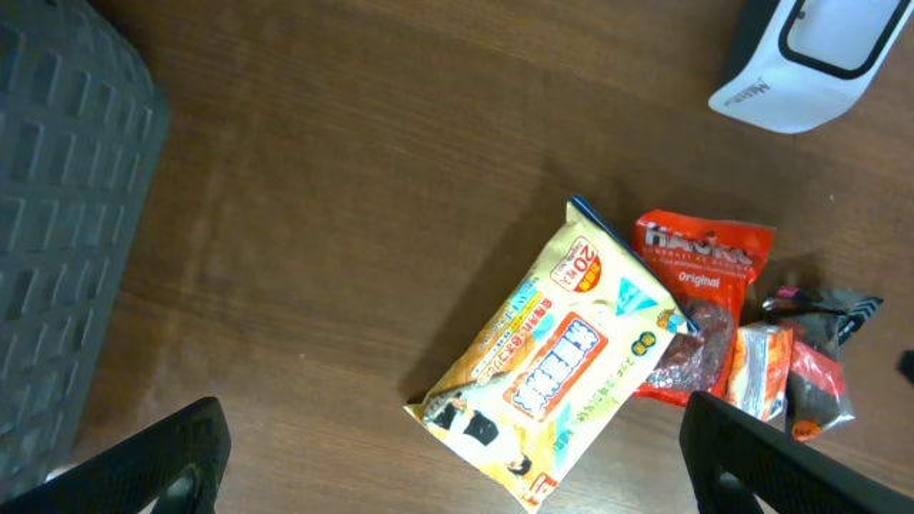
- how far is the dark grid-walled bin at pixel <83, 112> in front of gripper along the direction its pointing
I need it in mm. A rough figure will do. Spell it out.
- one hundred seventy-six millimetres
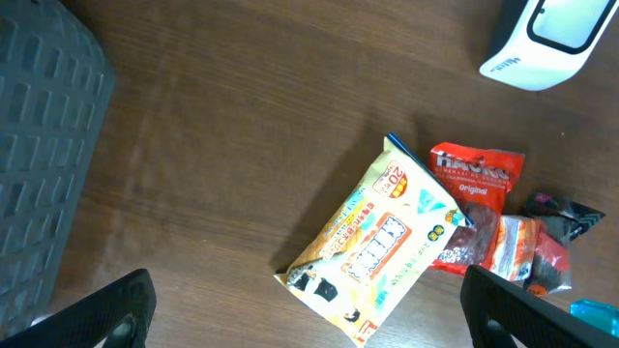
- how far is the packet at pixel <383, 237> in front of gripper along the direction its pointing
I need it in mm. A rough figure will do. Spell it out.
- two hundred nine millimetres
